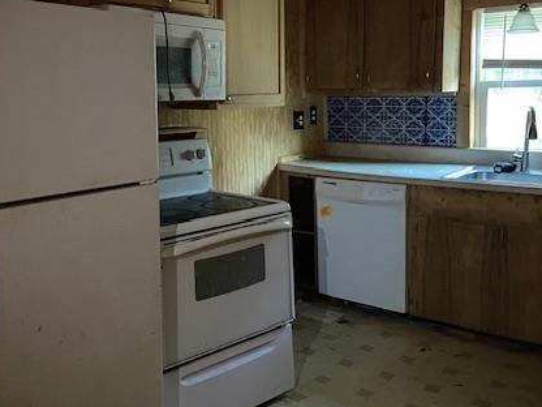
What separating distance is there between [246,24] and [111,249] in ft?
5.59

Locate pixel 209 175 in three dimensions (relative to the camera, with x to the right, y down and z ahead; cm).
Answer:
(-30, -14, 314)

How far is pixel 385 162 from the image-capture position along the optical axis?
4084 millimetres

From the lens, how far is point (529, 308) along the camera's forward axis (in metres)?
3.24

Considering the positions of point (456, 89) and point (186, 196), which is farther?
point (456, 89)

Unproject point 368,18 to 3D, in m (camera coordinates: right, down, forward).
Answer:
(0.57, -1.09, 3.82)

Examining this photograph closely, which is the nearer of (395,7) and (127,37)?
(127,37)

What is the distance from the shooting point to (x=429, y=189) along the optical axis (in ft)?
11.3

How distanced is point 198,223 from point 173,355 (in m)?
0.48

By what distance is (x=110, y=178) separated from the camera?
1947 mm

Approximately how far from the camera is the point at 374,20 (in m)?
3.79

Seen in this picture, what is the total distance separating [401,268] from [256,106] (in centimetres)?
119

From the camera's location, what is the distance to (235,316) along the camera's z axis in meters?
2.58

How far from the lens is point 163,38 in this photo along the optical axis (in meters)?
2.59

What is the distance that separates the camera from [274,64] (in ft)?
11.4

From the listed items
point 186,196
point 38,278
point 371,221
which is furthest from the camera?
point 371,221

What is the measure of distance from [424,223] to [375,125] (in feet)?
3.17

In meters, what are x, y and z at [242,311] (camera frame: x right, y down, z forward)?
(-0.11, 0.43, 2.61)

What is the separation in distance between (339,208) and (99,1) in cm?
186

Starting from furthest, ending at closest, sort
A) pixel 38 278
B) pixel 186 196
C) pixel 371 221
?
pixel 371 221 → pixel 186 196 → pixel 38 278

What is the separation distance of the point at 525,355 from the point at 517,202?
2.46ft

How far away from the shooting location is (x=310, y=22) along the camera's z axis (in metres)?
4.11

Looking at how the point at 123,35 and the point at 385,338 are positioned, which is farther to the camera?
the point at 385,338
